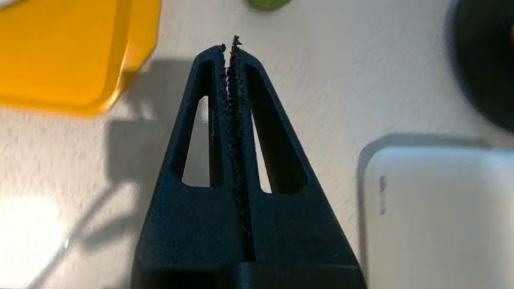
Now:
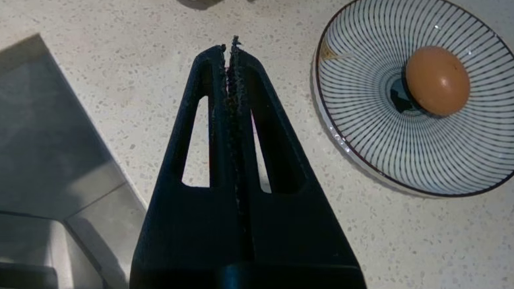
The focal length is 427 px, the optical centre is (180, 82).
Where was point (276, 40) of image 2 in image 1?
[268, 64]
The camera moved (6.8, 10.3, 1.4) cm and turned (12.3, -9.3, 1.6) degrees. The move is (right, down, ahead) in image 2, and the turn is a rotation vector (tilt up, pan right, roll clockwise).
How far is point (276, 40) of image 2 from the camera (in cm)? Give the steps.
Match in image 1: (268, 64)
Lens distortion: small
Without the rotation = (268, 64) rotated by (-12.3, 9.3, -1.6) degrees = (346, 154)
Disparity in y = 154 − 40 = 114 px
Pixels from centre = 154 − 82 = 72 px
Depth = (focal length × move down − pixels from centre × move ahead) / disparity = (427 × 10.3 − 72 × 1.4) / 114 = (4398.1 − 100.8) / 114 = 4297.3 / 114 = 37.7 cm
